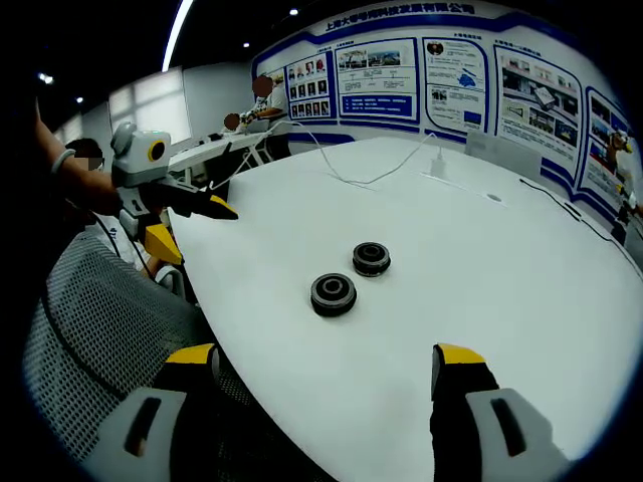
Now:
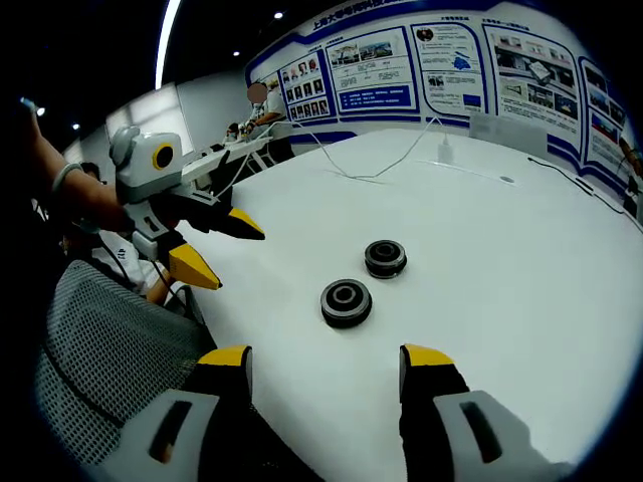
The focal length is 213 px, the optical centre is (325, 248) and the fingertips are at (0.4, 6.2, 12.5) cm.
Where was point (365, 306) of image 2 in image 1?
[350, 298]
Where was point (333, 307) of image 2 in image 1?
[321, 296]
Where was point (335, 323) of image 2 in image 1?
[321, 311]
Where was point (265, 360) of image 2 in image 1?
[254, 340]
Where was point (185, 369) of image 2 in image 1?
[177, 342]
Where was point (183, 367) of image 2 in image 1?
[176, 341]
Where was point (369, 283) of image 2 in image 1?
[354, 279]
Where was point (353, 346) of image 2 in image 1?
[337, 333]
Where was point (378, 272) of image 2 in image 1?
[363, 270]
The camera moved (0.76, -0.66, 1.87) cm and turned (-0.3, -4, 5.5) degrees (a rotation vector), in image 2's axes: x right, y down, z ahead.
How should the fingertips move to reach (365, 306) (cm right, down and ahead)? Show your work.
Same point in image 1: (350, 298)
Lens distortion: too large to triangulate
Estimated depth ≈ 16.9 cm
Right of the camera ≈ 3.3 cm
Down from the camera ≈ 4.8 cm
From the fingertips = (right, down, depth) - fingertips = (3.3, 4.8, 16.9) - (0.4, 6.2, 12.5) = (2.9, -1.4, 4.4) cm
Would the fingertips close on that exact spot? no
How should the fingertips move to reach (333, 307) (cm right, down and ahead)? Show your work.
Same point in image 1: (321, 296)
Lens distortion: small
With the camera's turn undone = (321, 296) rotated by (0.3, 4, -5.5) degrees = (340, 294)
Parallax in y = 294 - 307 = -13 px
Pixels from centre = 294 - 248 = 46 px
Depth = (focal length · move down - pixels from centre · move ahead) / parallax = (213 · (-0.66) - 46 · 1.87) / (-13) = (-140.58 - 86.02) / (-13) = -226.6 / (-13) = 17.4 cm
Right of the camera ≈ 0.6 cm
Down from the camera ≈ 5.0 cm
From the fingertips = (right, down, depth) - fingertips = (0.6, 5.0, 17.4) - (0.4, 6.2, 12.5) = (0.2, -1.2, 4.9) cm
Would the fingertips close on that exact spot? no
